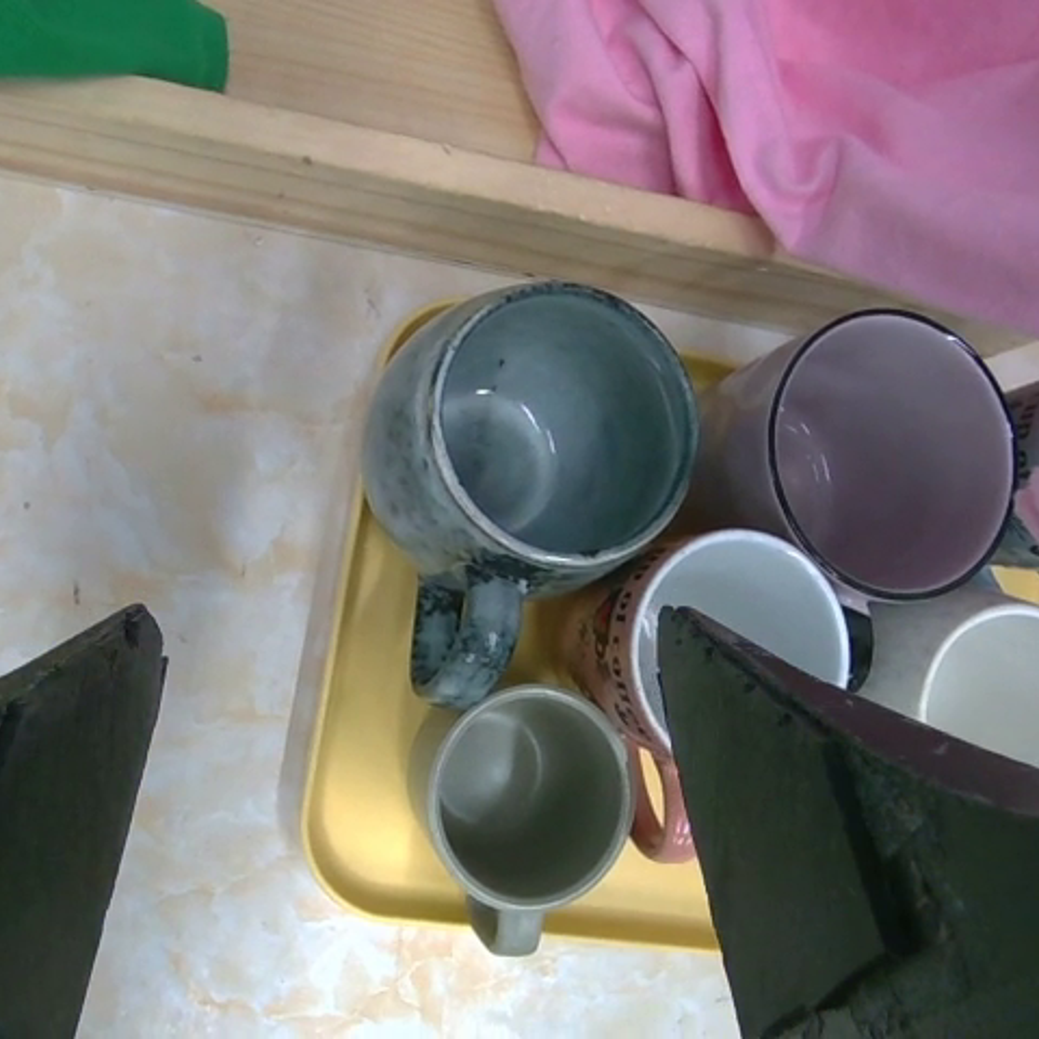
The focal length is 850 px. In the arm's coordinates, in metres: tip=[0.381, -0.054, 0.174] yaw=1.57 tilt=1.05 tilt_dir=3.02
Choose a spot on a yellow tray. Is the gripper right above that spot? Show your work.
Yellow tray: at (373, 860)
Where the gripper would land: (328, 648)
Error right in the picture ≈ 0.019 m
Error up in the picture ≈ -0.073 m
Picture right, in the arm's axes = (cos(yaw), sin(yaw)) = (cos(1.57), sin(1.57)) = (0.001, 1.000)
Picture up, in the arm's axes = (-sin(yaw), cos(yaw)) = (-1.000, 0.001)
Move = error right × picture right + error up × picture up = 0.019 × (0.001, 1.000) + (-0.073) × (-1.000, 0.001) = (0.073, 0.019) m
Target = tip + move = (0.381, -0.054) + (0.073, 0.019) = (0.454, -0.035) m
Length of the move = √(0.073² + 0.019²) = 0.075 m
Lined up (within 0.02 m)? 0.075 ≥ 0.02, so no
